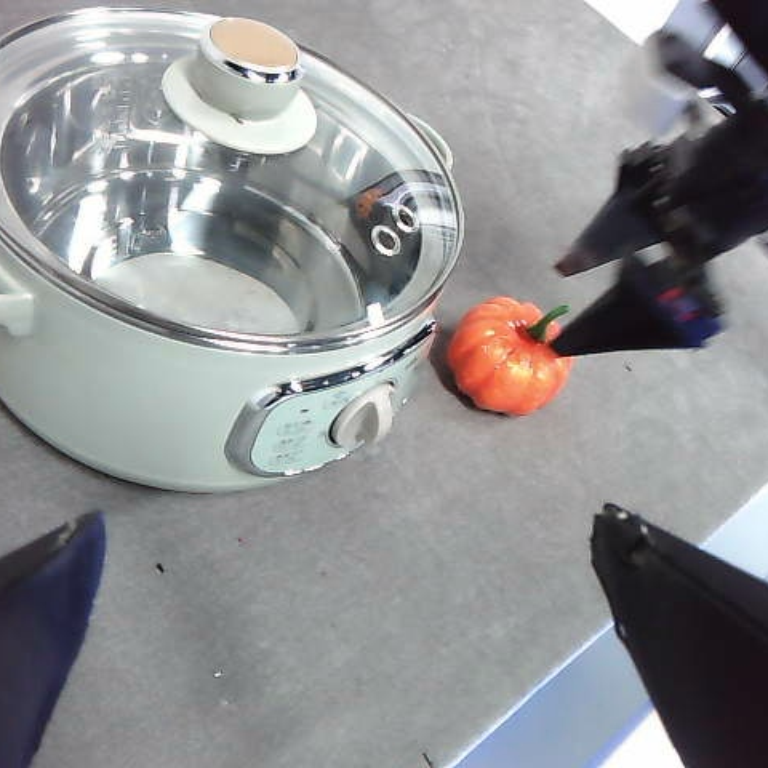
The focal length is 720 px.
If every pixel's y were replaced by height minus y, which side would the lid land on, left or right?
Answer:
left
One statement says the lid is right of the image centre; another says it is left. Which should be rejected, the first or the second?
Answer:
the first
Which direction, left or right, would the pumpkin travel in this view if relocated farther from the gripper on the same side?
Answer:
right
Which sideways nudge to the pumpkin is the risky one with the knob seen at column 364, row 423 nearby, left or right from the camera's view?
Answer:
left
